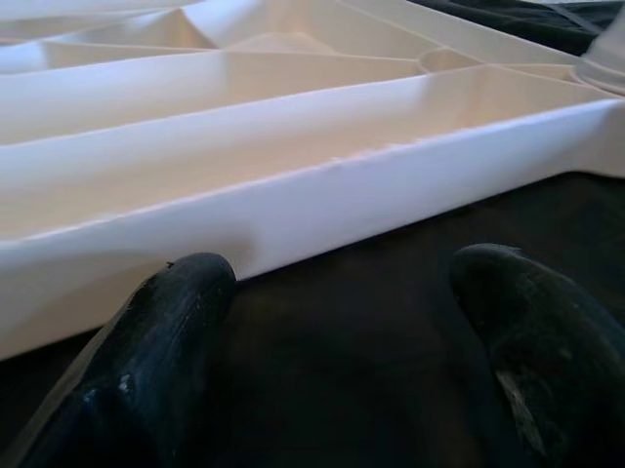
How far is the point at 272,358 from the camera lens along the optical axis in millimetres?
107

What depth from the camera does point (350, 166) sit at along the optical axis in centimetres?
11.0

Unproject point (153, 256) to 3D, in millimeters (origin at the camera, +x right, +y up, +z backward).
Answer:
(-38, -7, -95)

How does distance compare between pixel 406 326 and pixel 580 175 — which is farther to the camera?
pixel 580 175

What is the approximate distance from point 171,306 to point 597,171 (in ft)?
0.67

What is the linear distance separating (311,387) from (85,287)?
0.06 meters

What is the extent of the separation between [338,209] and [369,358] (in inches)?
1.68

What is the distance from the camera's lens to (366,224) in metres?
0.13

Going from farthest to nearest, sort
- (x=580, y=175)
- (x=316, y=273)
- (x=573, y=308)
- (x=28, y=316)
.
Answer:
1. (x=580, y=175)
2. (x=316, y=273)
3. (x=28, y=316)
4. (x=573, y=308)

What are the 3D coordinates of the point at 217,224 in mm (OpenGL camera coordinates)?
(-24, 1, -99)

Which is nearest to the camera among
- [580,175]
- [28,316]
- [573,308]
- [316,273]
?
[573,308]

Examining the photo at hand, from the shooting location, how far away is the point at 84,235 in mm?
84

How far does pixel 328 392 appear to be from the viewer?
10.0cm

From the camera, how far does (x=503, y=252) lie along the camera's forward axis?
86 millimetres

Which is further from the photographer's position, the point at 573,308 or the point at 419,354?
the point at 419,354

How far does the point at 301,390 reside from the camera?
0.10m

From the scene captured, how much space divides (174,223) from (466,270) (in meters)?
0.07

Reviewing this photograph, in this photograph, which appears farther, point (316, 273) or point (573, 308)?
point (316, 273)

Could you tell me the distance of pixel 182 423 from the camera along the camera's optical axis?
0.07m

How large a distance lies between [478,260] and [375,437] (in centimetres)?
4.7

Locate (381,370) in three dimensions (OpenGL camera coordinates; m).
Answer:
(0.018, -0.037, -0.103)

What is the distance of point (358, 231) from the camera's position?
0.13m

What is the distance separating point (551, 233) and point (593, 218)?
29 mm
